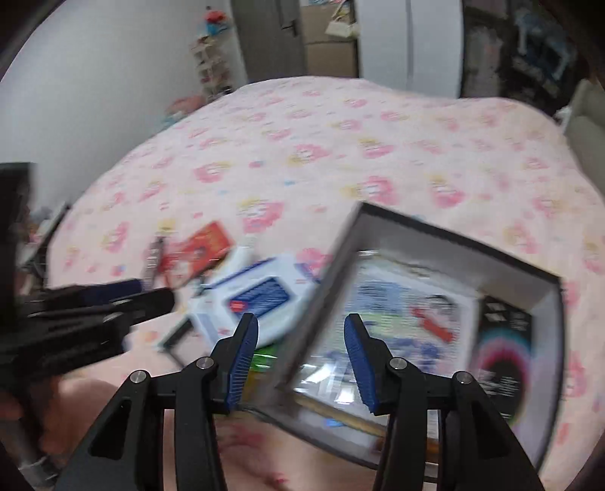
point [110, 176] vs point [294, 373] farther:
point [110, 176]
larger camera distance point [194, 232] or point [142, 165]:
point [142, 165]
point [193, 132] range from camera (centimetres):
70
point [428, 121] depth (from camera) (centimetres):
55
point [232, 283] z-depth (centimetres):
27
